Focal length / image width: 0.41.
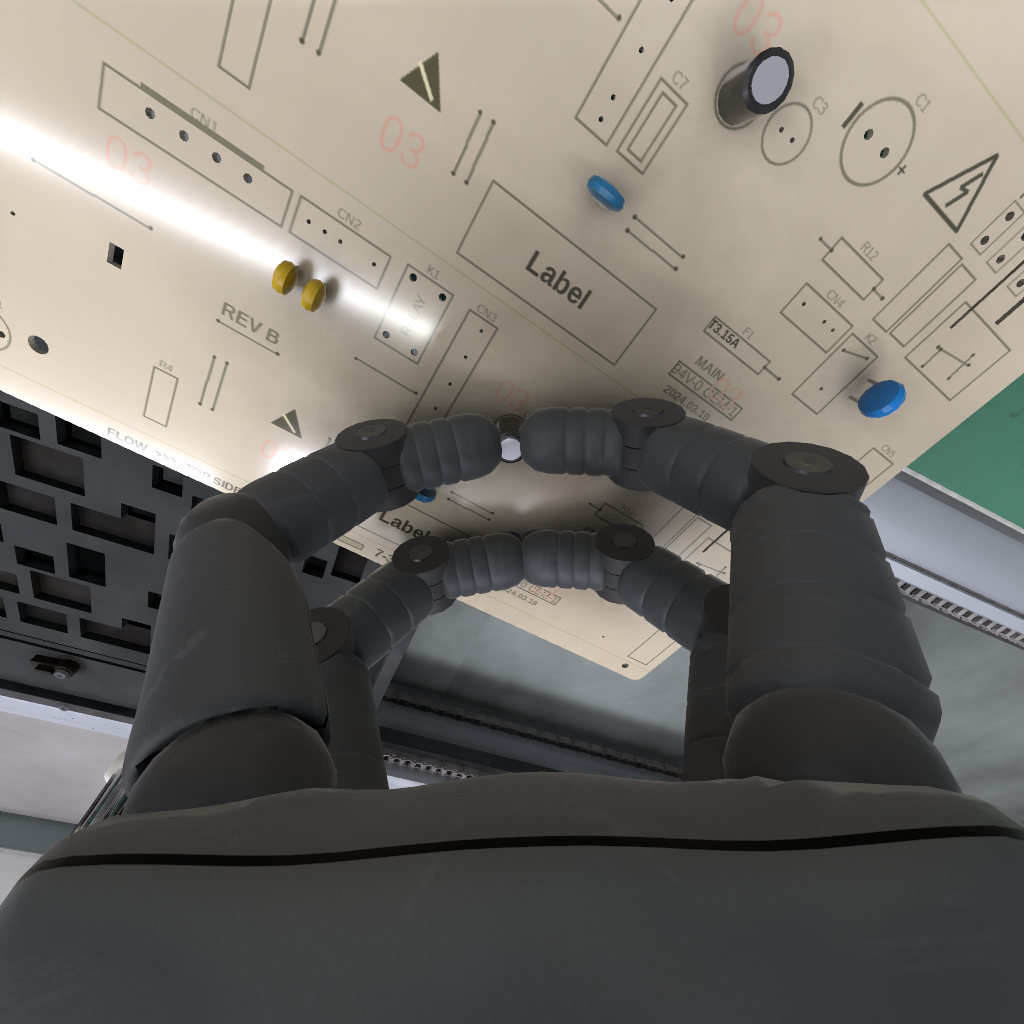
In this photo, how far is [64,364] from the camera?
10.8 centimetres

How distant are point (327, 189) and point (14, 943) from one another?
4.31 inches

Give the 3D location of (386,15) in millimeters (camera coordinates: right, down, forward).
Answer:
(-21, -84, 76)

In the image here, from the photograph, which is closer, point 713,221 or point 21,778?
point 713,221

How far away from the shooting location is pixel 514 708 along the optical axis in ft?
1.30

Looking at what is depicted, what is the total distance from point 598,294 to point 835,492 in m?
0.06

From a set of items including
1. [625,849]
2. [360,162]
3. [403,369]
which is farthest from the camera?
[403,369]

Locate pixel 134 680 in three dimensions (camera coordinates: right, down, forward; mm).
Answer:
(-216, 96, 258)

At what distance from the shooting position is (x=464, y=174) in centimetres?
8.8

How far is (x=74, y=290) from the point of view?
0.325ft

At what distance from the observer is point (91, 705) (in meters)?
0.27

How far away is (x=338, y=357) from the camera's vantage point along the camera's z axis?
0.350ft

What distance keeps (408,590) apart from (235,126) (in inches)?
3.93

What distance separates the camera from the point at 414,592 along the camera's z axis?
11.5 centimetres

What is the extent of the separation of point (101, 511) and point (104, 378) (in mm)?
126

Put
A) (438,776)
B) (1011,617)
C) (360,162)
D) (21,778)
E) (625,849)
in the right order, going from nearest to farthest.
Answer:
1. (625,849)
2. (360,162)
3. (1011,617)
4. (438,776)
5. (21,778)

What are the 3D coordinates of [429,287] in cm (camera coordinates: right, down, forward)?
(-1.8, -4.9, 9.9)

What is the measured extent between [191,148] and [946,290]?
158mm

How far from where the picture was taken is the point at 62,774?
1.80 m

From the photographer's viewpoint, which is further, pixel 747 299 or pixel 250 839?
pixel 747 299

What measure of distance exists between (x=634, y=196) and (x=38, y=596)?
316 mm

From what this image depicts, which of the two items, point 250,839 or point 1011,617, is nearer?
point 250,839

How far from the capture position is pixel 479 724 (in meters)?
0.38
